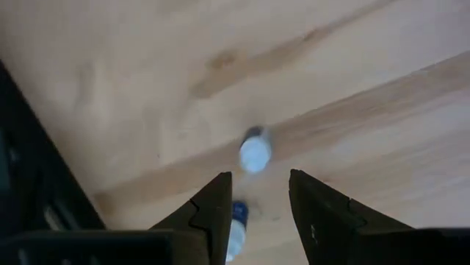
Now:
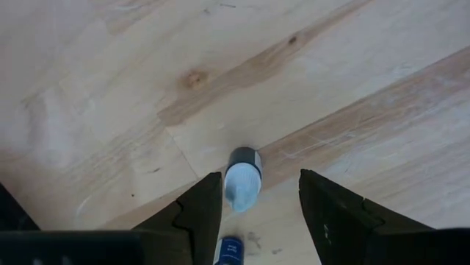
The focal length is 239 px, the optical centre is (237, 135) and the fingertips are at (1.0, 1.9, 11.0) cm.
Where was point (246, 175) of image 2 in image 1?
[258, 149]
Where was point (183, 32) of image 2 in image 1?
[218, 21]
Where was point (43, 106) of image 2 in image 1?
[93, 73]
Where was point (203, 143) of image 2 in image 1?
[225, 116]
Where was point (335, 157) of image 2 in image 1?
[336, 140]
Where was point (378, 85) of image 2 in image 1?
[379, 81]
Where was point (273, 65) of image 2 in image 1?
[290, 57]
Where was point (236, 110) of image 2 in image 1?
[255, 91]
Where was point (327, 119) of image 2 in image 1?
[332, 106]
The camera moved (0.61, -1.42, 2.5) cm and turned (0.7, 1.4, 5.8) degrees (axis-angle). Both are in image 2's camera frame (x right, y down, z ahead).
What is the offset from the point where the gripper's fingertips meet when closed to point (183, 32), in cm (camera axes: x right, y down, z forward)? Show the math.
Match in image 1: (218, 21)
Lens distortion: small
Corrected for the turn = (218, 21) rotated by (-0.7, -1.4, -5.8) degrees = (201, 27)
Parallax in x = 201 - 183 = 18 px
Pixels from centre = 201 - 237 = -36 px
Depth = (focal length * move right - pixels from centre * move ahead) / parallax = (239 * 0.61 - (-36) * 2.5) / 18 = (145.79 - (-90)) / 18 = 235.79 / 18 = 13.1 cm
Right of the camera = (x - centre x) * depth / focal length = (183 - 237) * 13.1 / 239 = -3.0 cm
Down from the camera = (y - centre y) * depth / focal length = (32 - 135) * 13.1 / 239 = -5.6 cm
From the fingertips = (right, down, depth) - fingertips = (-3.0, -5.6, 13.1) - (1.0, 1.9, 11.0) = (-4.0, -7.5, 2.1) cm
Would closing now pinch that exact spot? no
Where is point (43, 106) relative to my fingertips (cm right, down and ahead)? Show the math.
Match in image 1: (93, 73)
Lens distortion: small
Corrected for the turn = (93, 73) rotated by (-0.7, -1.4, -5.8) degrees = (80, 91)
Parallax in x = 80 - 43 = 37 px
Pixels from centre = 80 - 237 = -157 px
Depth = (focal length * move right - pixels from centre * move ahead) / parallax = (239 * 0.61 - (-157) * 2.5) / 37 = (145.79 - (-392.5)) / 37 = 538.29 / 37 = 14.5 cm
Right of the camera = (x - centre x) * depth / focal length = (43 - 237) * 14.5 / 239 = -11.8 cm
Down from the camera = (y - centre y) * depth / focal length = (106 - 135) * 14.5 / 239 = -1.8 cm
From the fingertips = (right, down, depth) - fingertips = (-11.8, -1.8, 14.5) - (1.0, 1.9, 11.0) = (-12.8, -3.7, 3.5) cm
Would closing now pinch that exact spot? no
